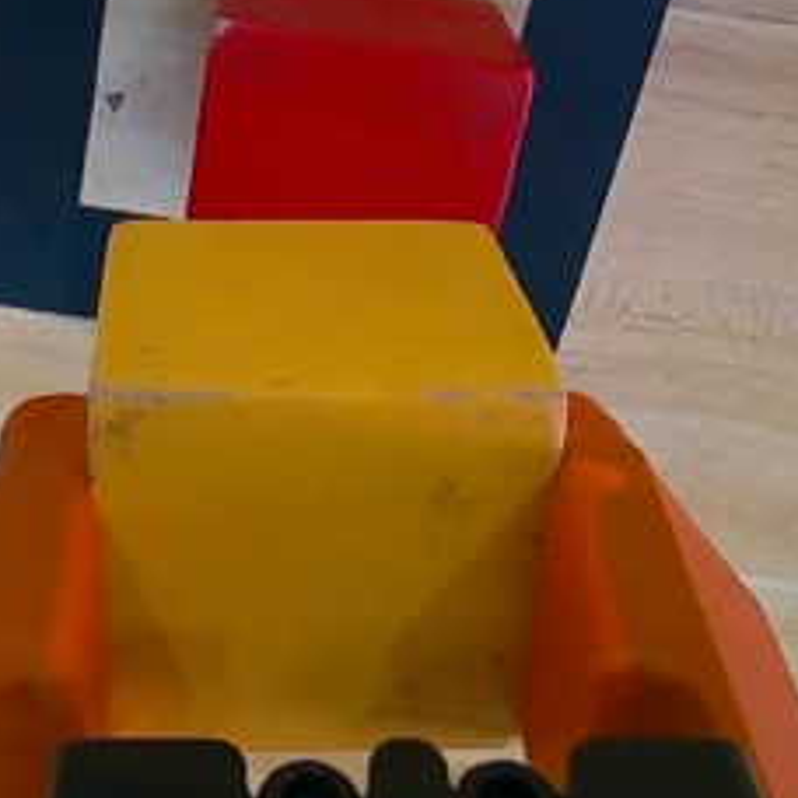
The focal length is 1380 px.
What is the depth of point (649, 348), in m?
0.227
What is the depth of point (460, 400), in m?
0.122
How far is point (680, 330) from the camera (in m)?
0.225
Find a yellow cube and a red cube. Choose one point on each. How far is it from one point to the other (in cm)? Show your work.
Yellow cube: at (327, 460), depth ≈ 12.4 cm
Red cube: at (355, 124), depth ≈ 17.0 cm
Gap in the image plane ≈ 3.9 cm
Depth gap = 17.0 − 12.4 = 4.6 cm
Straight-line distance = √(gap in the image plane² + depth gap²) = √(3.9² + 4.6²) = 6.0 cm
